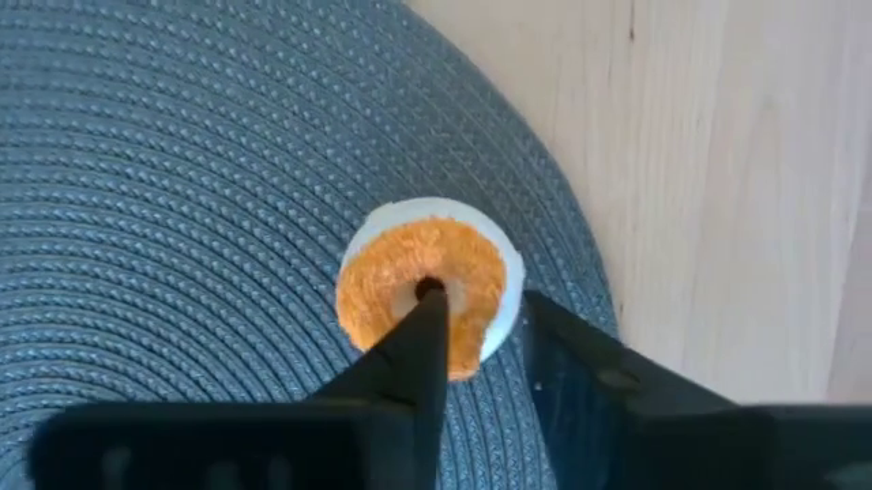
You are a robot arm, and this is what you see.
[request] the 3d offset from hand to the orange donut in hand frame
[reply] 0.4 inches left, 0.8 inches up, 0.1 inches back
